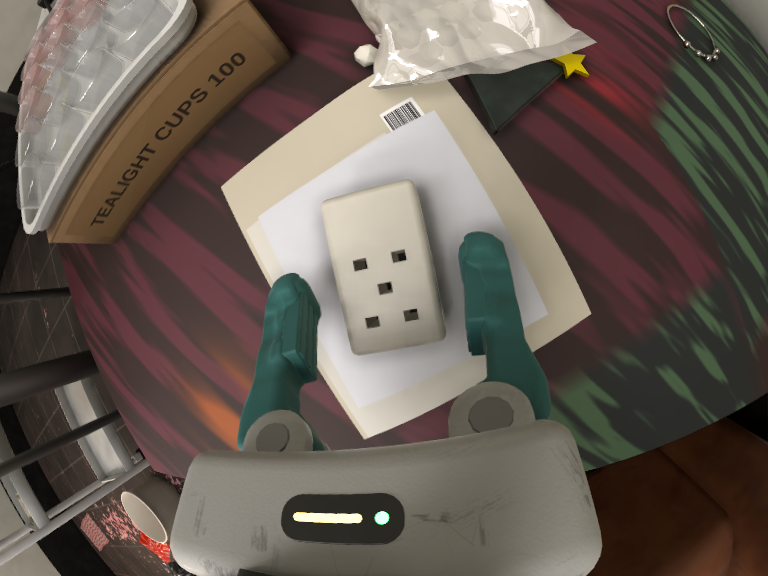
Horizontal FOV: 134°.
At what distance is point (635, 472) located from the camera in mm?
373

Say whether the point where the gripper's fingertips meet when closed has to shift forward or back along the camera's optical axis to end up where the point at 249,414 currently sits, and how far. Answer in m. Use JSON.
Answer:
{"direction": "back", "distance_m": 0.044}

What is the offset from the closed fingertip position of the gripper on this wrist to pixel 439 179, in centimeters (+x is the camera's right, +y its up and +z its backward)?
(2.4, 4.3, -1.3)

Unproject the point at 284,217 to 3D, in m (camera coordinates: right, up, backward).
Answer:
(-0.047, 0.033, -0.148)

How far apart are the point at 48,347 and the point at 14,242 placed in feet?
2.690

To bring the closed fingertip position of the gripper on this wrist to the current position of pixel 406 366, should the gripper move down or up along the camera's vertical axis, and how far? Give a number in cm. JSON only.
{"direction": "down", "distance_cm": 3.9}

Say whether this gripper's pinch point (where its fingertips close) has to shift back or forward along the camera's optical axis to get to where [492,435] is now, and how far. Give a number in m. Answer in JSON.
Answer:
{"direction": "back", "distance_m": 0.078}

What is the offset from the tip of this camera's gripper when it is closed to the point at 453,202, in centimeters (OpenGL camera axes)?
(3.0, 3.3, -1.3)

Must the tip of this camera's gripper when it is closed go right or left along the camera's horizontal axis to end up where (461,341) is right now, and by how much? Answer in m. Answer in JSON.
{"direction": "right", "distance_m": 0.034}

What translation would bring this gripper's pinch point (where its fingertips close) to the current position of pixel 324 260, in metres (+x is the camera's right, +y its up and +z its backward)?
(-0.027, 0.009, -0.024)

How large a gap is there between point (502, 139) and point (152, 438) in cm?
28.6

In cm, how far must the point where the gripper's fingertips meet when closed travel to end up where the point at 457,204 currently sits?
4.7

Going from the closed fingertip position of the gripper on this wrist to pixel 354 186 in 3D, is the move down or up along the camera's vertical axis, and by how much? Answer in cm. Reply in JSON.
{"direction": "up", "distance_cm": 4.2}

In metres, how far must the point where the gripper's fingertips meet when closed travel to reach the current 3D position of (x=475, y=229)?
0.046

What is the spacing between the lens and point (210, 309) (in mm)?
160

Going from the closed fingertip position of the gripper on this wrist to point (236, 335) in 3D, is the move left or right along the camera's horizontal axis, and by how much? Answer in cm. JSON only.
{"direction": "left", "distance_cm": 7.7}

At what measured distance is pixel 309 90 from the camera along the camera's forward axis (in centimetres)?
14.4

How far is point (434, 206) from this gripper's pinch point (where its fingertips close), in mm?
41

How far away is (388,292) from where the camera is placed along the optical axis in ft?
0.395

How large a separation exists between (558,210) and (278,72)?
0.523 ft
